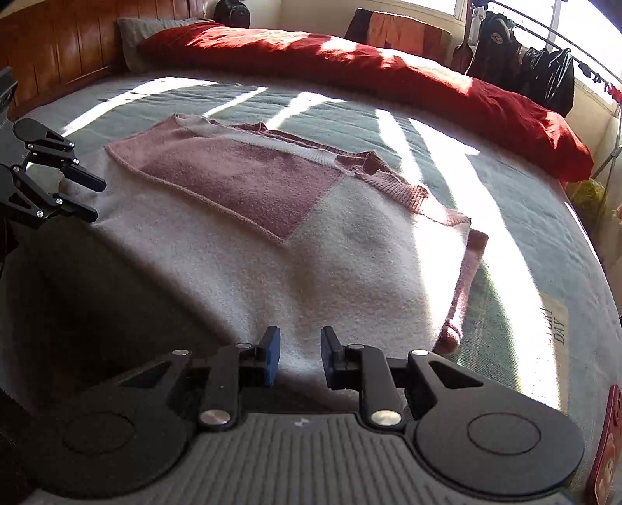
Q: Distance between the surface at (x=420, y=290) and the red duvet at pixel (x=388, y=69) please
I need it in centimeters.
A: About 72.7 cm
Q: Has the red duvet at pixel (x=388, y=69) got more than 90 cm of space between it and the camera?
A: No
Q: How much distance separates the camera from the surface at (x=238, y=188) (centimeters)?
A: About 26.4 cm
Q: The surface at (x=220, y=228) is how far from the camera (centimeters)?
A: About 23.8 cm
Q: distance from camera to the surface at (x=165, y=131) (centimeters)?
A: About 36.3 cm
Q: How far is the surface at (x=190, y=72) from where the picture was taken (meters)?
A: About 0.810 m
